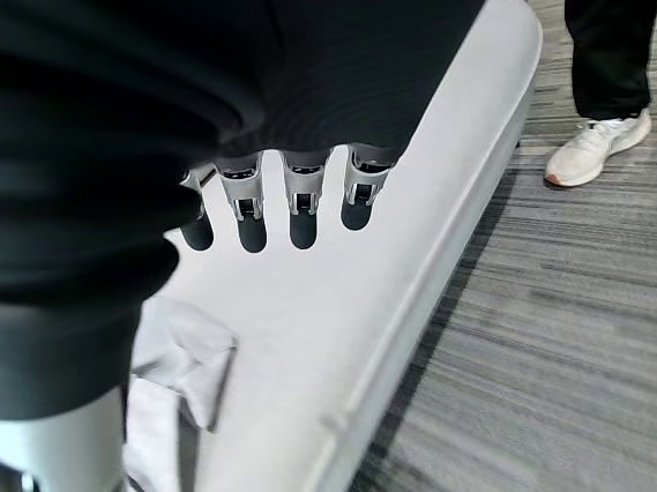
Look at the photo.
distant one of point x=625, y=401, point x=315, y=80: point x=625, y=401
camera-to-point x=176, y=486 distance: 0.260 m
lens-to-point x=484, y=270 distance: 0.771 m
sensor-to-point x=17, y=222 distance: 0.046 m
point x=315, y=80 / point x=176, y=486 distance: 0.311 m
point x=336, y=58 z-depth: 0.063 m
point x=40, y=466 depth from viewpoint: 0.059 m
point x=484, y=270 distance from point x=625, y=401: 0.301 m
